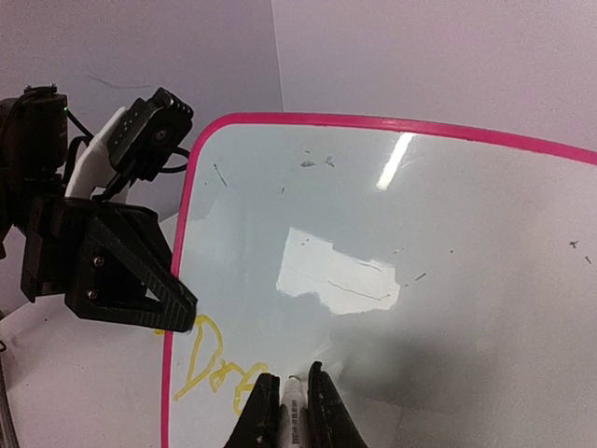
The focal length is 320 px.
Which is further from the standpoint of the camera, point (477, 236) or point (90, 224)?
point (90, 224)

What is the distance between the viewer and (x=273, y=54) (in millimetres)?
711

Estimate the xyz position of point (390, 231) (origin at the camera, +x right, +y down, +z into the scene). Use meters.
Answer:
(0.040, 0.003, 0.127)

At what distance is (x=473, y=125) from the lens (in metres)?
0.465

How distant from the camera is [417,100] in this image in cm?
51.9

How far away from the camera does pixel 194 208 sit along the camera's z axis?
16.5 centimetres

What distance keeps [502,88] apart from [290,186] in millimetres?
457

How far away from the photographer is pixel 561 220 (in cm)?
9.8

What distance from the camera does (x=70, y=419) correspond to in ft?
0.863

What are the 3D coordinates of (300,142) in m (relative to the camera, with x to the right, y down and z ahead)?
(0.004, -0.038, 0.143)

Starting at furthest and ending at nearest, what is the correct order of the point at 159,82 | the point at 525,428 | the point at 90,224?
the point at 159,82 > the point at 90,224 > the point at 525,428

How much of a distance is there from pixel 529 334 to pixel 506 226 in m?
0.046

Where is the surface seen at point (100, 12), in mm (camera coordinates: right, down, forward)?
(-324, -359, 394)

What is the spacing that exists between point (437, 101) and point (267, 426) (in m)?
0.562

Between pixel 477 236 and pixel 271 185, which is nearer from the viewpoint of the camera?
pixel 477 236

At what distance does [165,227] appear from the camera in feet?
1.971

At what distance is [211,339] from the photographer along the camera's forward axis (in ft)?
0.519

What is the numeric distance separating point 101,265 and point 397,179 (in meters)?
0.165

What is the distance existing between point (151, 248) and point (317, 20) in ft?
2.002

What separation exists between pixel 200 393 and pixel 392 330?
11.3 cm

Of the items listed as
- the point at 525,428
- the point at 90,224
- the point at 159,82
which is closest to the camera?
the point at 525,428

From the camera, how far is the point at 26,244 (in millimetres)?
147

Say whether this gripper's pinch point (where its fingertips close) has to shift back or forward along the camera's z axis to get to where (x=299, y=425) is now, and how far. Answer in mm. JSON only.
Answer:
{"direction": "back", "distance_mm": 21}

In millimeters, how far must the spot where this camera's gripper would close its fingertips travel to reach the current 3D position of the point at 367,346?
44

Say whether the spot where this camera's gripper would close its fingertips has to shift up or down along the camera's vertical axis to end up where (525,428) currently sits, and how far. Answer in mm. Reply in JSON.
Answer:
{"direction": "down", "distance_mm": 37}

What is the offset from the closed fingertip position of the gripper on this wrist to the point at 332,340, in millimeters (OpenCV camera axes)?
(15, -1, 39)

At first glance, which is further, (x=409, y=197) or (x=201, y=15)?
(x=201, y=15)
